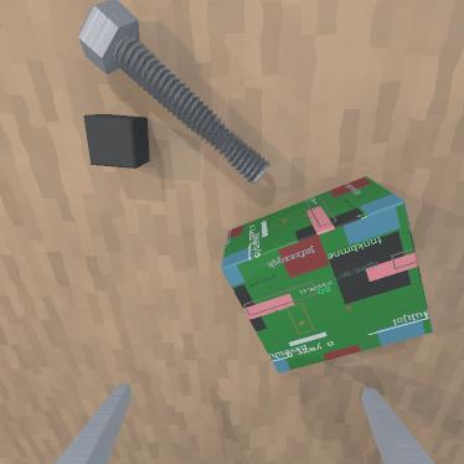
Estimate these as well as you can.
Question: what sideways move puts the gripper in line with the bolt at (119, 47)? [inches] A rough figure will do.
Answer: 2 in left

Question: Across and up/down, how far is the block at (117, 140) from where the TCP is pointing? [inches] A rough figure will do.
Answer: 3 in left, 4 in up

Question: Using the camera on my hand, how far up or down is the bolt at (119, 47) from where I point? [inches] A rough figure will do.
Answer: 6 in up

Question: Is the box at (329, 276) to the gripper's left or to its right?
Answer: right

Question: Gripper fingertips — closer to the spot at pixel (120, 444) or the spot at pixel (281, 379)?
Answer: the spot at pixel (281, 379)

